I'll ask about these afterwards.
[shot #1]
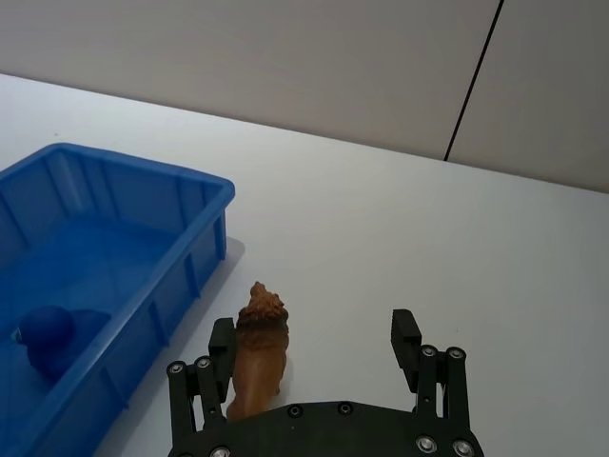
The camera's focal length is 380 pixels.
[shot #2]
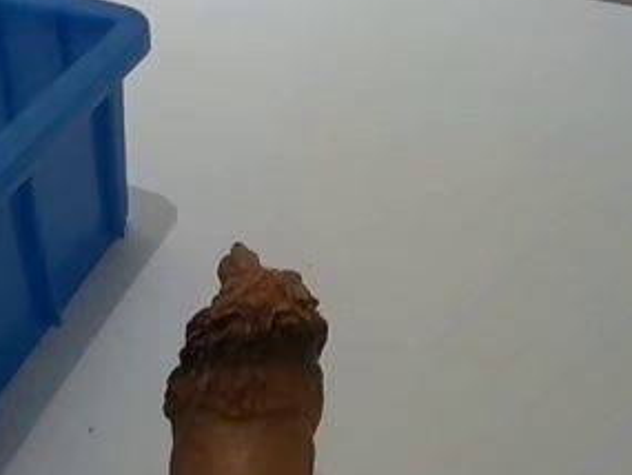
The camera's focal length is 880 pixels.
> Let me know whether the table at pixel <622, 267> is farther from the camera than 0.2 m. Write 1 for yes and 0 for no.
1
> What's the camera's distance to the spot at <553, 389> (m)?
0.269 m
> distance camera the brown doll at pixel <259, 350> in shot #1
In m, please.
0.209 m
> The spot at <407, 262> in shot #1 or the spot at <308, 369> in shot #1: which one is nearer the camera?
The spot at <308, 369> in shot #1
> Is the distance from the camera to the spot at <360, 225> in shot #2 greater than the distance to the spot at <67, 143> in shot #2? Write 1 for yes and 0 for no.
1
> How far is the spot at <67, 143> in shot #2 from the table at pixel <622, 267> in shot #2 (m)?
0.197 m
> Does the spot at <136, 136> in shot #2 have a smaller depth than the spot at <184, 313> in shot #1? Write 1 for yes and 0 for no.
0
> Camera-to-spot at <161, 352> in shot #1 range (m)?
0.264 m
